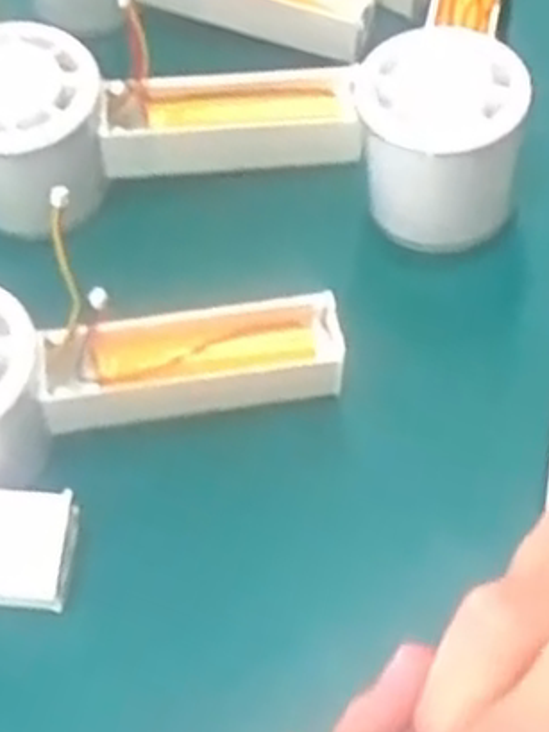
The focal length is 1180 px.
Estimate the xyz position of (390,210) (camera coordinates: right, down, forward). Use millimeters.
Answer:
(40, -54, 407)

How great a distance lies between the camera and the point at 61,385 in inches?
14.54

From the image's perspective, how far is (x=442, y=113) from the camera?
1.250 ft

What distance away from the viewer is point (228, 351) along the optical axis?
0.381m

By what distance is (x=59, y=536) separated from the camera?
368 mm

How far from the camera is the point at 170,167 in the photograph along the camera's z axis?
437 mm

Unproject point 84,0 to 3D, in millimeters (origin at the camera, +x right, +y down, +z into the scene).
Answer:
(-79, -152, 488)

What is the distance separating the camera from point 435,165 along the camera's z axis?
1.251ft

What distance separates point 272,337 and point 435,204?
74mm

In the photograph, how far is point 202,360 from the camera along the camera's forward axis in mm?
380

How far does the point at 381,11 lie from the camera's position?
1.548 ft

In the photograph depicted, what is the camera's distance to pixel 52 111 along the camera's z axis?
1.311ft

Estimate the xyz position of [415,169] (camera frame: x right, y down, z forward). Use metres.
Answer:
(0.047, -0.065, 0.386)

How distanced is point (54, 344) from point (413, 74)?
0.148 meters
